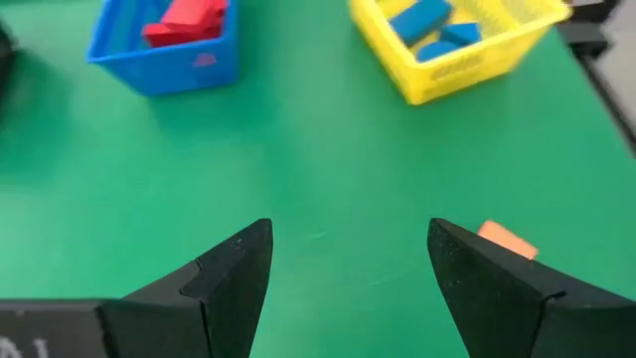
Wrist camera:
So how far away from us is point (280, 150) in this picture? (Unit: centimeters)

25.2 centimeters

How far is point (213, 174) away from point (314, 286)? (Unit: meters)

0.116 meters

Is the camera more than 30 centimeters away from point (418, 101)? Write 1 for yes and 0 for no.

0

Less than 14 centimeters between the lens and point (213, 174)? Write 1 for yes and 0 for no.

0

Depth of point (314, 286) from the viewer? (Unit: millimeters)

203 millimeters

